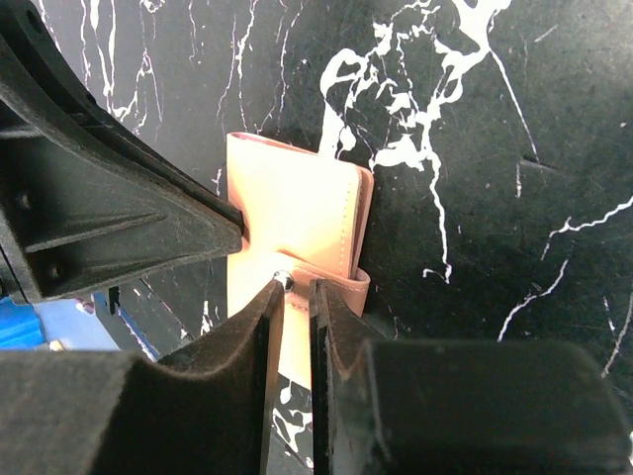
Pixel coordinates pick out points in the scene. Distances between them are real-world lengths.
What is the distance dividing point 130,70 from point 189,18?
0.077m

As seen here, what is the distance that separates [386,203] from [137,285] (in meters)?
0.276

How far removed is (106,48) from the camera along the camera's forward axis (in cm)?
26.0

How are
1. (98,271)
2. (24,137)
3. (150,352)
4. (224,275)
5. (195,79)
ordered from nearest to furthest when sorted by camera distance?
(24,137)
(98,271)
(195,79)
(224,275)
(150,352)

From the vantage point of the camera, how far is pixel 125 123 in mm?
270

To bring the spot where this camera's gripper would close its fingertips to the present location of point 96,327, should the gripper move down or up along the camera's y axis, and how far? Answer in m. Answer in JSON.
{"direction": "down", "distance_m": 0.086}

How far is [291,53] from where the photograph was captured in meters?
0.155

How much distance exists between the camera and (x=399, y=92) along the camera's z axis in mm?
129

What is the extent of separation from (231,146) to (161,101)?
90 millimetres

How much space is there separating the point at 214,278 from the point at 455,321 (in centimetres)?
15.4

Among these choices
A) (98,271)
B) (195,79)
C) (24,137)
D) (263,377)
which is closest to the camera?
(263,377)

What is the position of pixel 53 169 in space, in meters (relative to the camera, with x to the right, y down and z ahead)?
(-0.092, -0.025, 0.134)

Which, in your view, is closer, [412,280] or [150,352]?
[412,280]

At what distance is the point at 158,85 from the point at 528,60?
0.657 feet

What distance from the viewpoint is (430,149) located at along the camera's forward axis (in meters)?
0.127

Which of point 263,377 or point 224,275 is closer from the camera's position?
point 263,377

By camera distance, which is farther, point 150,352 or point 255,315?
point 150,352

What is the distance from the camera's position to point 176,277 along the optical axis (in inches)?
10.96

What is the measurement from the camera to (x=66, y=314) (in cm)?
55.1

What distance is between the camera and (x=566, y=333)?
114 millimetres

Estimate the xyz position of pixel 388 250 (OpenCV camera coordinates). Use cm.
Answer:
(2.7, 0.4, 14.9)

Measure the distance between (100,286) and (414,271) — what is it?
0.399 feet

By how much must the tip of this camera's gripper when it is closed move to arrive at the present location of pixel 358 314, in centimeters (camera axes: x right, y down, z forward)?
(2.5, 1.3, 0.8)

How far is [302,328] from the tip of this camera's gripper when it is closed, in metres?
0.027

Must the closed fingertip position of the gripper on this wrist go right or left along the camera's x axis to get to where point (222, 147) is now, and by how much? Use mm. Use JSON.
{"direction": "left", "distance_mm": 41}

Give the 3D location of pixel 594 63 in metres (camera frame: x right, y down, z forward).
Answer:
(0.068, -0.043, 0.094)

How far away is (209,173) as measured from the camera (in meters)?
0.216
